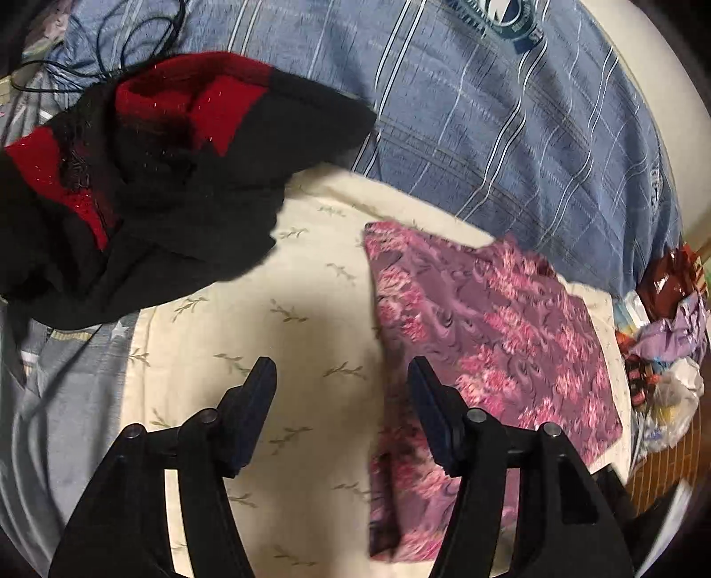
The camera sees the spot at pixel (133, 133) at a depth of 4.7 inches.
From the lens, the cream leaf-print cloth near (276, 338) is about 6.6 inches away.
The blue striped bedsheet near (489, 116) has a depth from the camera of 8.9 inches.
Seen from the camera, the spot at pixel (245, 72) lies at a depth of 6.1 inches.
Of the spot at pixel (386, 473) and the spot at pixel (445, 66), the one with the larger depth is the spot at pixel (445, 66).
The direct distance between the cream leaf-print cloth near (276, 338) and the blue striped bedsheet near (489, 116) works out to 12.2 inches.
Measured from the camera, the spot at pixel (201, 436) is 2.5 inches away.
